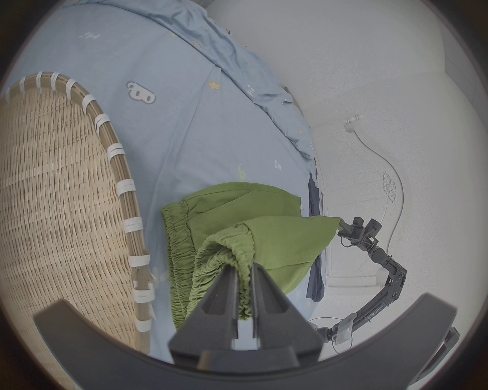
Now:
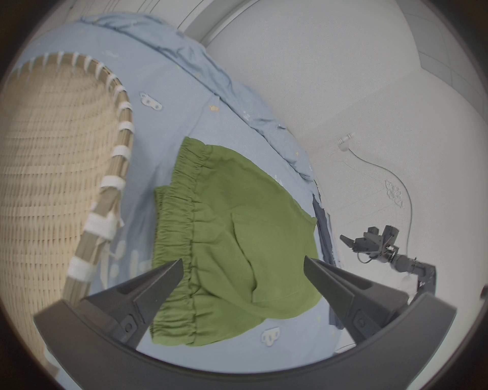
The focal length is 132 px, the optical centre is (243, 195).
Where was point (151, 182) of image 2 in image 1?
[156, 201]
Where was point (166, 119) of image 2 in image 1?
[160, 115]
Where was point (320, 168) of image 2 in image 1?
[321, 145]
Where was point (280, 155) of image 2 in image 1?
[283, 133]
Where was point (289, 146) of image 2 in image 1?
[292, 124]
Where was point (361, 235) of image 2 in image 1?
[348, 221]
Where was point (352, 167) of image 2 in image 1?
[353, 151]
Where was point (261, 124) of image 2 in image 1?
[266, 100]
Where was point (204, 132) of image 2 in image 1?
[204, 122]
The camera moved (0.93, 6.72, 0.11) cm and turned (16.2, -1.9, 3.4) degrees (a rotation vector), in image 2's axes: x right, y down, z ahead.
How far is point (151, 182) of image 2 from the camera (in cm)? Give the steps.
In image 1: (156, 201)
Lens distortion: too large to triangulate
Depth ≈ 13.5 cm
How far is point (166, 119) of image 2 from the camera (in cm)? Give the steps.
In image 1: (160, 115)
Lens distortion: too large to triangulate
Depth ≈ 18.9 cm
